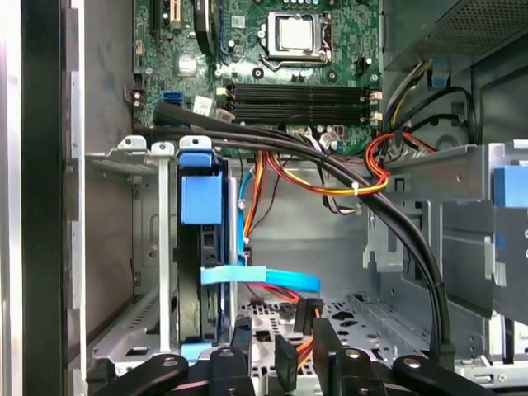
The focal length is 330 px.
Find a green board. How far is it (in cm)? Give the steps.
Location: (160, 58)
Opposite edges: (134, 62), (377, 62)
Size in pixels = 377 − 134 = 243 px
Physical size ≈ 24.4 cm
Depth = focal length × physical size / size in pixels = 330 × 24.4 / 243 = 33.1 cm
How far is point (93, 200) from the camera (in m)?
0.235
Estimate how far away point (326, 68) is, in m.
0.331
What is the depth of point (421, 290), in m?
0.263
